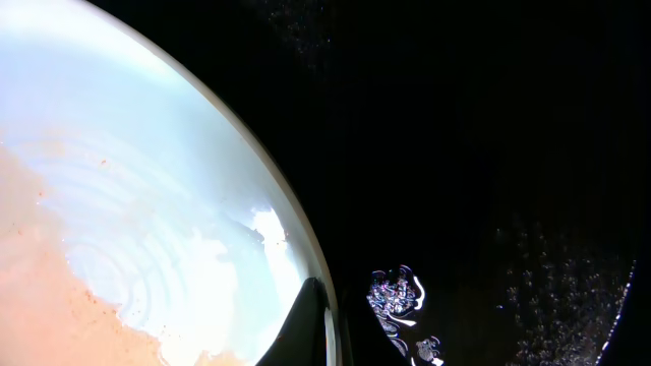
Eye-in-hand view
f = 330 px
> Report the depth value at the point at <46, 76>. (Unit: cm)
9.5 cm.
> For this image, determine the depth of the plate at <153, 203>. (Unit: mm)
101 mm.
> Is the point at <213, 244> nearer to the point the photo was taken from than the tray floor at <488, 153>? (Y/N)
N.
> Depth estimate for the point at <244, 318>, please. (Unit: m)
0.107 m.
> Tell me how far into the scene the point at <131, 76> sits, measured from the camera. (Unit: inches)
3.5 in.
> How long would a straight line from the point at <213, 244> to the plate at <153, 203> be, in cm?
2.2 cm.
